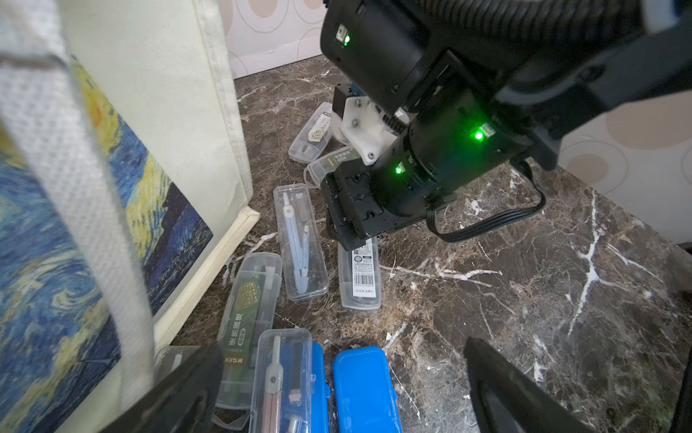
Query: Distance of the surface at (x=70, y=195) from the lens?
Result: approx. 6.7 cm
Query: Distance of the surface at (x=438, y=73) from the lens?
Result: approx. 12.2 cm
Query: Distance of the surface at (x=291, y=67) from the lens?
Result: approx. 49.6 cm
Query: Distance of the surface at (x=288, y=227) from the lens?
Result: approx. 28.6 cm
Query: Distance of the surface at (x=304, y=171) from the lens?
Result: approx. 35.3 cm
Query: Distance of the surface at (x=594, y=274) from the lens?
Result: approx. 31.3 cm
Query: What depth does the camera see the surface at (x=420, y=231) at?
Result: approx. 31.9 cm
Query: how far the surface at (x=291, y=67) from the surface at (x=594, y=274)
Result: approx. 58.8 cm
